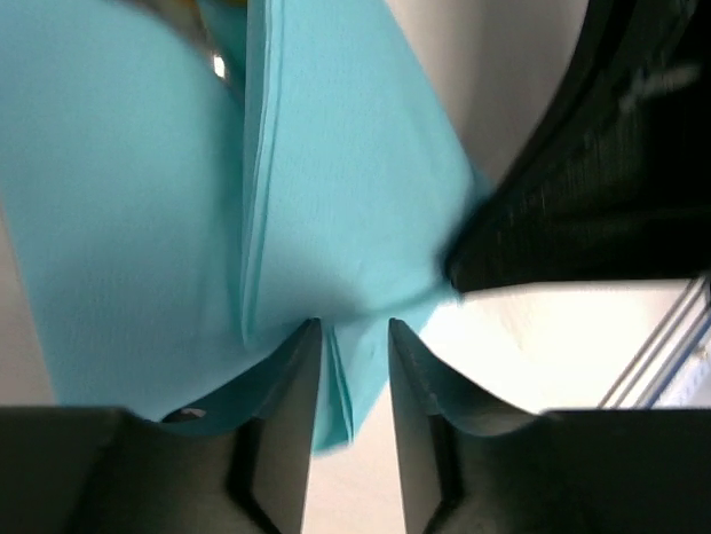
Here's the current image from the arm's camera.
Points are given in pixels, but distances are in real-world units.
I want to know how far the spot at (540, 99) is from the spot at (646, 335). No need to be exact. ~21 centimetres
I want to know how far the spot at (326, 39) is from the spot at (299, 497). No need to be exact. ~11 centimetres
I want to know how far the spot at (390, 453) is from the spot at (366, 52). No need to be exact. ~16 centimetres
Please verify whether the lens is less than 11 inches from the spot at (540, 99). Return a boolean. true
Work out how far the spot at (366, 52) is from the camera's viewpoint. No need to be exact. ~13 centimetres
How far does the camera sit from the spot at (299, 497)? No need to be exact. ~10 centimetres
